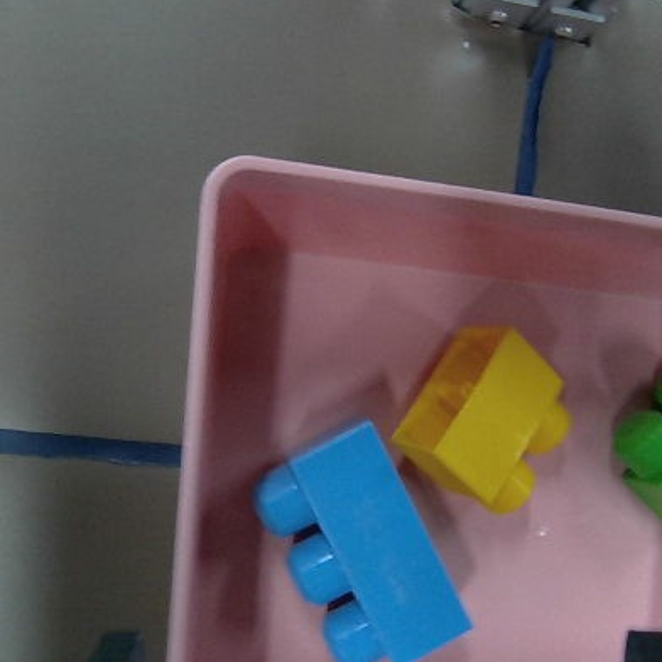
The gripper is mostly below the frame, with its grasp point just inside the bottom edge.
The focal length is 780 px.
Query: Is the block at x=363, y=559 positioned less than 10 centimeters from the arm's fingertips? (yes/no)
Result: No
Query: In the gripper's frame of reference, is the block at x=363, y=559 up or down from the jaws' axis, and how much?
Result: 4.0 centimeters down
